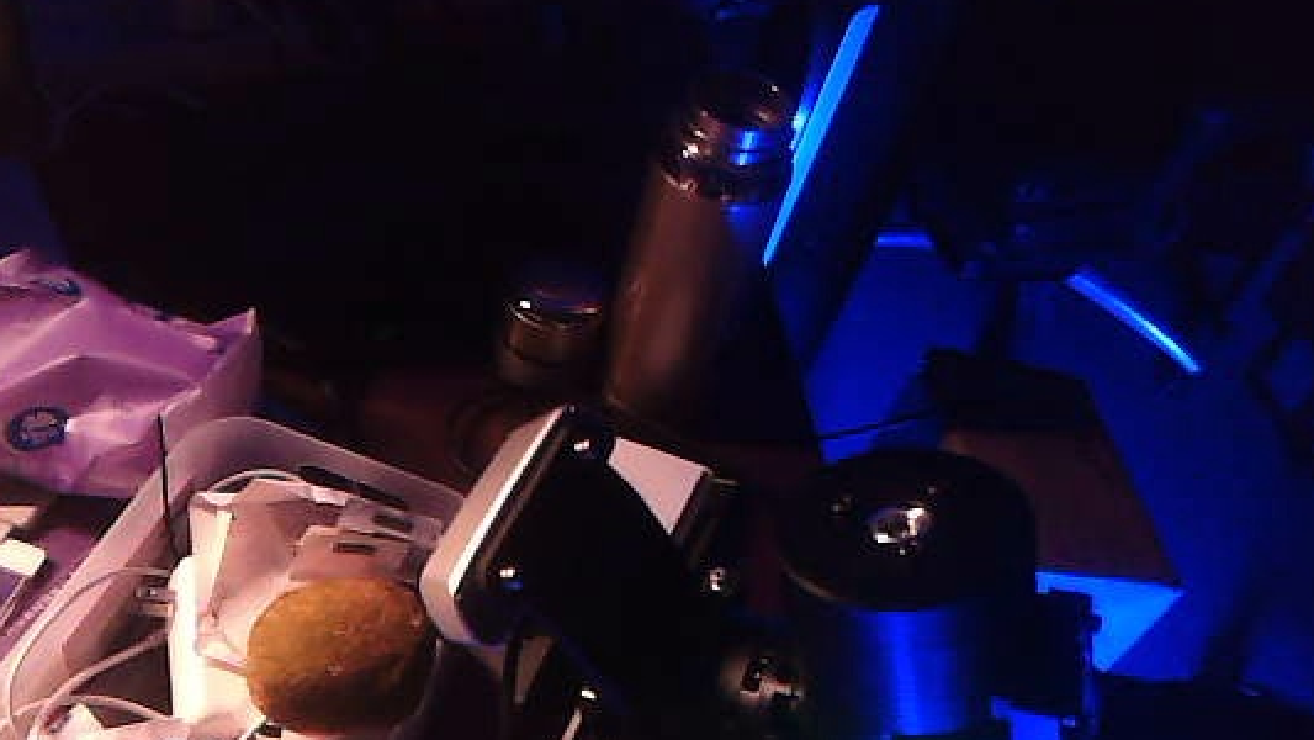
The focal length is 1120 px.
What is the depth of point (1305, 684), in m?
1.582
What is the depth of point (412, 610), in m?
0.439
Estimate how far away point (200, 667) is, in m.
0.468
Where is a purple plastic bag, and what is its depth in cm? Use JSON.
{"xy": [45, 376], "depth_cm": 52.9}
